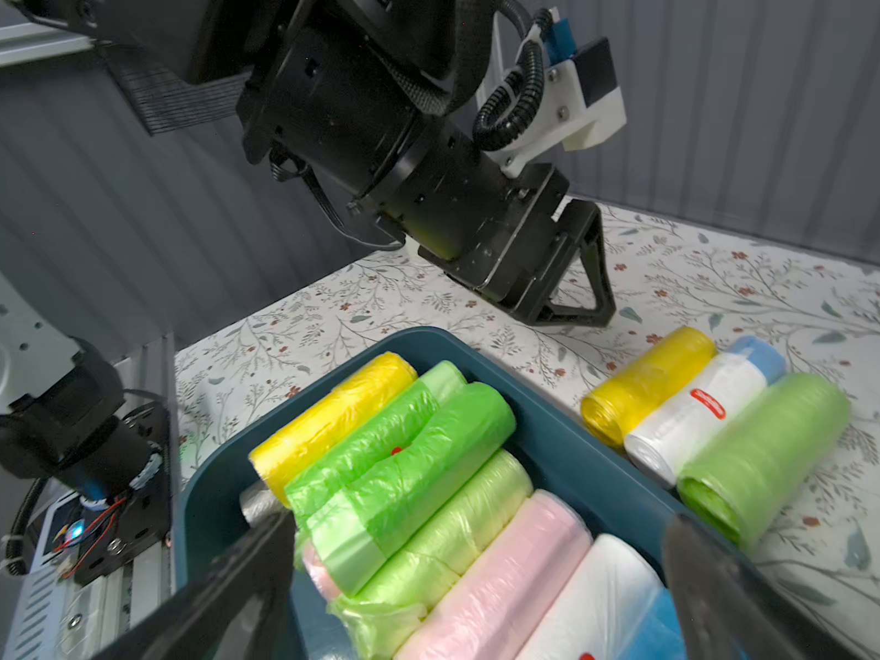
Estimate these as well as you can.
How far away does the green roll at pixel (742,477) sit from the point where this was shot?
roughly 23.5 centimetres
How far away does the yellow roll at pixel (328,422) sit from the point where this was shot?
roughly 28.6 centimetres
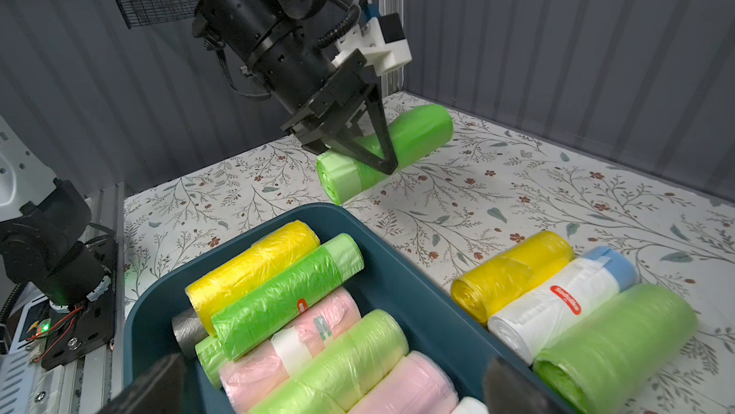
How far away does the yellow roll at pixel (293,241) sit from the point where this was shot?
roughly 31.4 centimetres
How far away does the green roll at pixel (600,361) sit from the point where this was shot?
roughly 22.8 centimetres
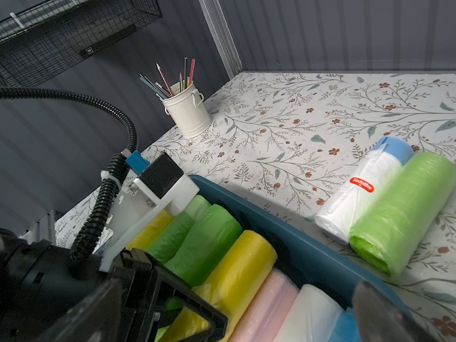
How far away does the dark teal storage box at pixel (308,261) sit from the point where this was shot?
roughly 23.6 centimetres
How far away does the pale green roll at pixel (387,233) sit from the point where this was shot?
roughly 22.6 centimetres
